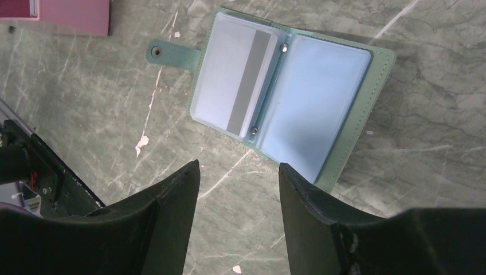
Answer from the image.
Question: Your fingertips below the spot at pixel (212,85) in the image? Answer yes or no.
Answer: yes

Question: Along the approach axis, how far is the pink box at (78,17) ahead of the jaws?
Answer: 0.188 m

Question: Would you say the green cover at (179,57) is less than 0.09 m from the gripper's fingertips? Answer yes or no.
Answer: no

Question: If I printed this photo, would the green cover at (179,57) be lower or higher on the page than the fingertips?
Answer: higher

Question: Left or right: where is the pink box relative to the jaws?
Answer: left

